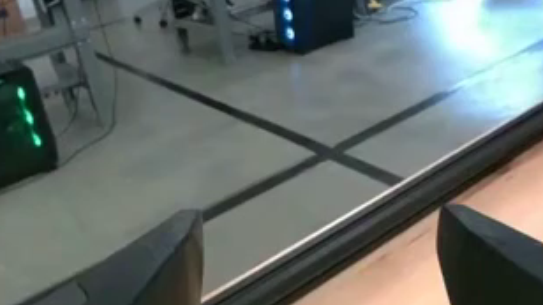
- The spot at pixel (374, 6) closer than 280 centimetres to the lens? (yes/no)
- no
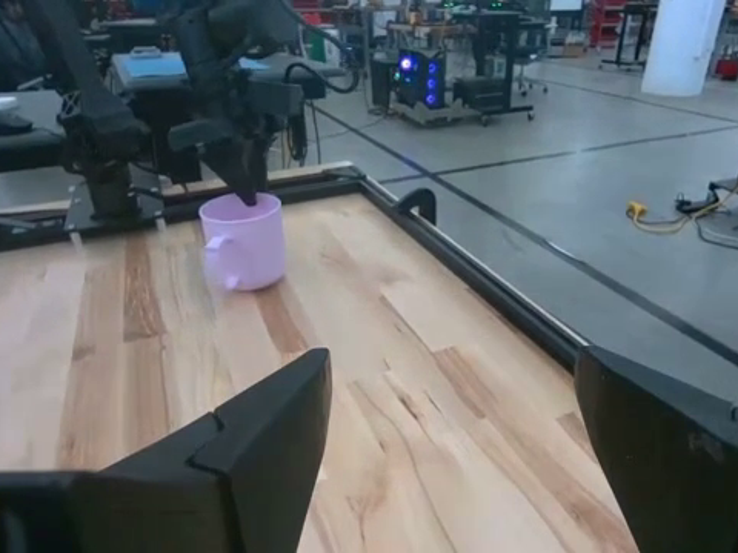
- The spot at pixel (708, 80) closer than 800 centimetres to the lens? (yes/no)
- yes
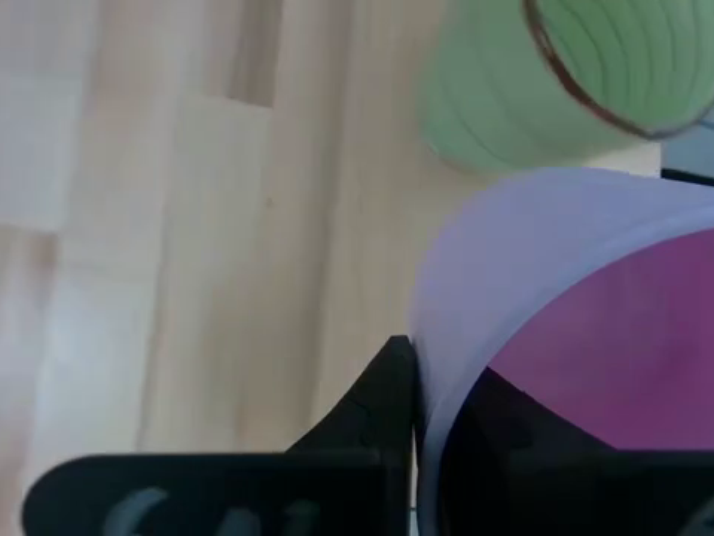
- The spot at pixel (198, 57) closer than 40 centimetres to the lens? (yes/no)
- yes
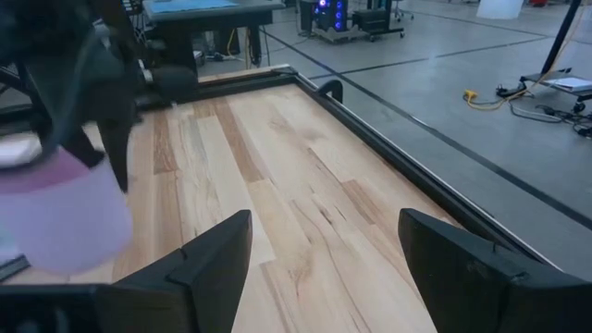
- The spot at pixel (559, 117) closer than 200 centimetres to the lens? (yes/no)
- no
